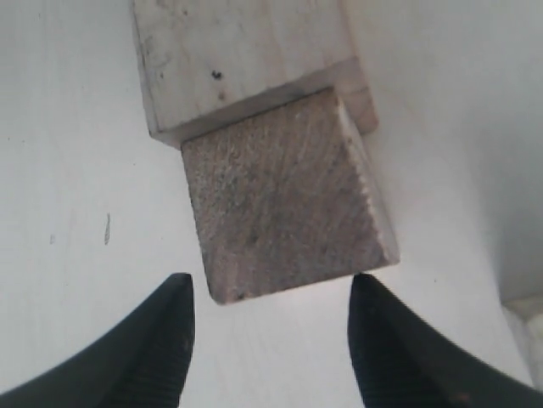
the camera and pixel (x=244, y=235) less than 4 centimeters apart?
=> No
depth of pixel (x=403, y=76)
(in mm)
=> Depth: 154 millimeters.
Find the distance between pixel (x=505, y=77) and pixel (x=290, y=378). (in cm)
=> Close to 12.8 centimeters.
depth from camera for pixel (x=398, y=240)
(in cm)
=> Maybe 14.5 centimeters.
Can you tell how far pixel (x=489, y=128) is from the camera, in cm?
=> Depth: 14.1 centimeters.
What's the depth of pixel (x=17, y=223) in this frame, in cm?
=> I'd say 21.0 centimeters.
